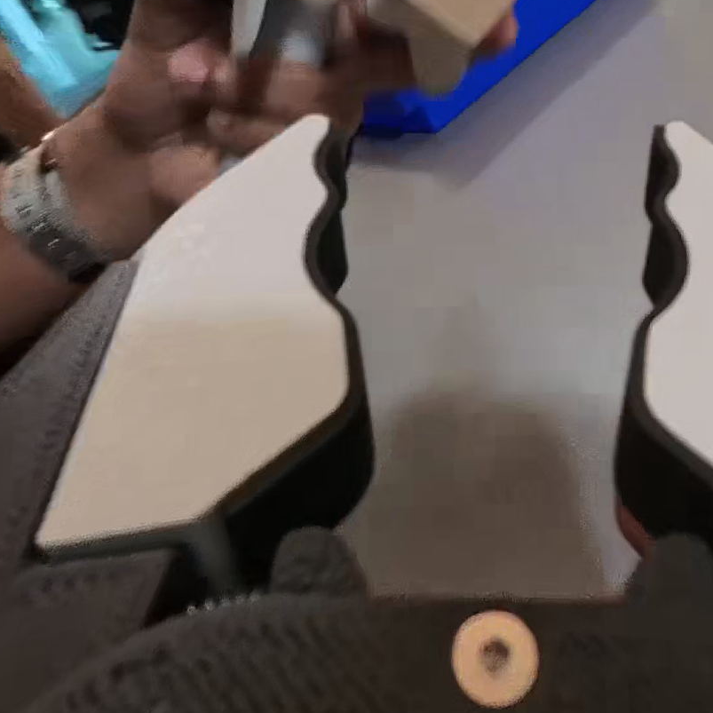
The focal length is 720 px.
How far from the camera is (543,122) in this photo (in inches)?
15.86

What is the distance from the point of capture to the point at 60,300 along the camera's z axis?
354 mm

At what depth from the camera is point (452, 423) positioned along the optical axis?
278 mm

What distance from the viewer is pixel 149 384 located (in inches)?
3.31

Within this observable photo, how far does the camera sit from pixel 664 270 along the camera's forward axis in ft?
0.32

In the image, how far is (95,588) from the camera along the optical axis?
7.0 centimetres

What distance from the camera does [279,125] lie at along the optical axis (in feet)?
0.77
